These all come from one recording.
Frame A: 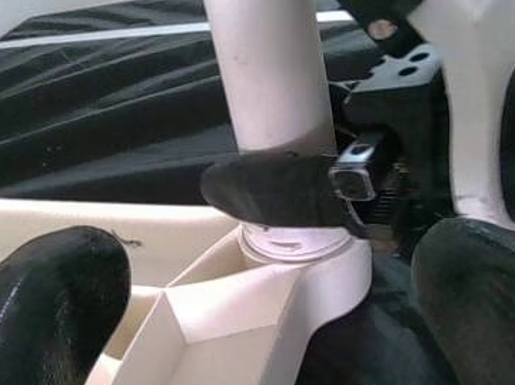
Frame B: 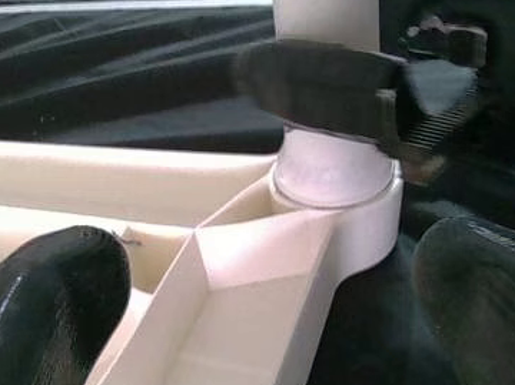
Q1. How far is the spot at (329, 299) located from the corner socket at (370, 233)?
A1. about 3.3 centimetres

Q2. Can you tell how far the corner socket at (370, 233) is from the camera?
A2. about 25.6 centimetres

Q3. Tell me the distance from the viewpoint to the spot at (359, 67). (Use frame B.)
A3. about 18.4 centimetres

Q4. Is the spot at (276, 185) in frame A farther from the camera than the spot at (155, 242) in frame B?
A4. no

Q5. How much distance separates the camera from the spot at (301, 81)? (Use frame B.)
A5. about 20.2 centimetres

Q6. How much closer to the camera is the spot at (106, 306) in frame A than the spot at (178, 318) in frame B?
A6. 13.6 centimetres

